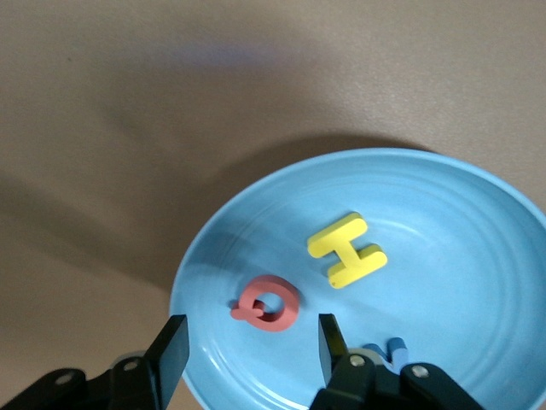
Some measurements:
### What move do the gripper fingers need, in their own frame, to reach the blue plate at pixel (x=444, y=257), in metres? No need to be exact.
Right by 0.10 m / up by 0.03 m / forward by 0.01 m

